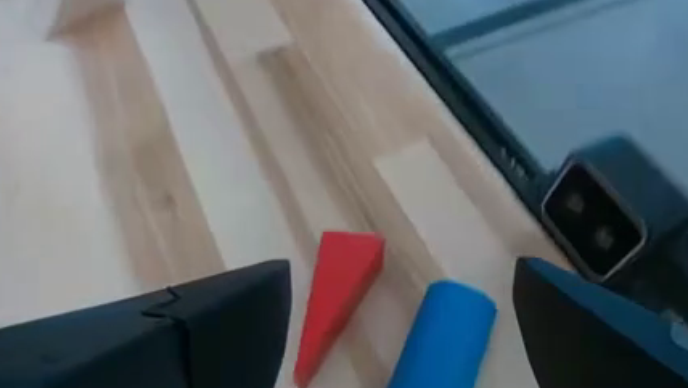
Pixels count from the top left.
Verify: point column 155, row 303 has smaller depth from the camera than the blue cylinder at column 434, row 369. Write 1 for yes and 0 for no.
1
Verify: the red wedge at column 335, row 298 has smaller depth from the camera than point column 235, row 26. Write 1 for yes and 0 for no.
1
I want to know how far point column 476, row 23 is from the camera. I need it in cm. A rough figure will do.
143
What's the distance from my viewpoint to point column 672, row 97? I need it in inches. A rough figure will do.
50
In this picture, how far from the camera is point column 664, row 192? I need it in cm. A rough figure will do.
19
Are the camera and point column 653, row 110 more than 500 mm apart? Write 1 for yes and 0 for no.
1
